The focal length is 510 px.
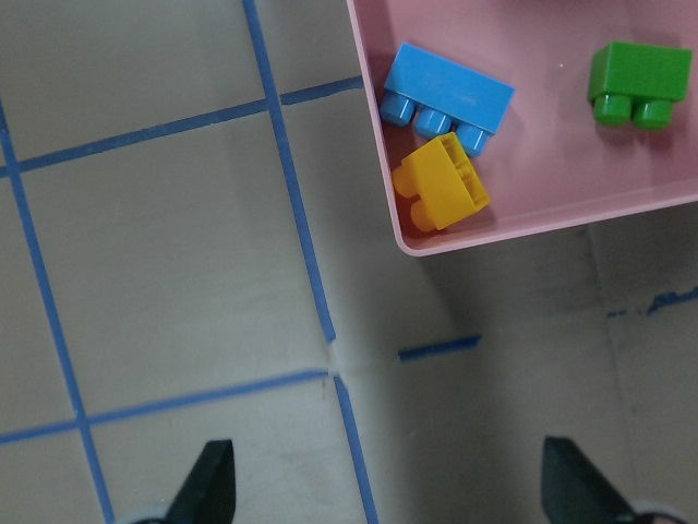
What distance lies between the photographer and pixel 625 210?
1.068 ft

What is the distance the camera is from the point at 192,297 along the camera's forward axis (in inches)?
17.66

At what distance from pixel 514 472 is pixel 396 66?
0.359 m

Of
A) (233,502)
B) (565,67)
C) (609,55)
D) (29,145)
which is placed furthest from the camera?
(29,145)

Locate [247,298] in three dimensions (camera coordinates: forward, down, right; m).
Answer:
(0.446, 0.030, -0.092)

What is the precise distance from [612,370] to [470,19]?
0.321 meters

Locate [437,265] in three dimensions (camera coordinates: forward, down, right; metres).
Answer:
(0.436, 0.001, 0.074)

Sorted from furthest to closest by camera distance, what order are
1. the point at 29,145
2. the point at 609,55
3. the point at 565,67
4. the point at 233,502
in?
the point at 29,145 → the point at 565,67 → the point at 609,55 → the point at 233,502

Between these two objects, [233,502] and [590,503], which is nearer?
[590,503]

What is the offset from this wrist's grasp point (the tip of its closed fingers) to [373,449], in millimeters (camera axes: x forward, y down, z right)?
(291, 108, 7)

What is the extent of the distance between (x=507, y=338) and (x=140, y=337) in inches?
12.80

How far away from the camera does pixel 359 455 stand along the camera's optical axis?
1.485 ft

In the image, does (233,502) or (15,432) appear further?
(15,432)

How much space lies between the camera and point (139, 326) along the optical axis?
45.3 centimetres

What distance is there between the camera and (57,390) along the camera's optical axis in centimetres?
46.0

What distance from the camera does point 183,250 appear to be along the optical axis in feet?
1.462

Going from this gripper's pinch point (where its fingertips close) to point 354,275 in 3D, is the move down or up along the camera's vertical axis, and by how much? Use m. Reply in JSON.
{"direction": "up", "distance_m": 0.047}

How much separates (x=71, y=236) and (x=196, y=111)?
0.517 feet

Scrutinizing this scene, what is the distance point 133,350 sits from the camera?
0.455 metres

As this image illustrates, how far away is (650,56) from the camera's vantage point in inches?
14.97

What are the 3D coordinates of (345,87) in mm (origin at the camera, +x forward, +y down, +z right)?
(428, -149, -6)

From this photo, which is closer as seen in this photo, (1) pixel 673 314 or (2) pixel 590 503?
(2) pixel 590 503

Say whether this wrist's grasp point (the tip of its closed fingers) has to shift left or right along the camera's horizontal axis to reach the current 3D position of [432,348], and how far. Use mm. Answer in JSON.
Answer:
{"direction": "right", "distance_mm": 58}

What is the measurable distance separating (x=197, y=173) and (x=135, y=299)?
0.413ft

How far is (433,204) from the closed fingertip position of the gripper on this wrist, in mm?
261

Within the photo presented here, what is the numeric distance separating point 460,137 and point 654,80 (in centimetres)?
15.0

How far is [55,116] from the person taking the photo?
442 mm
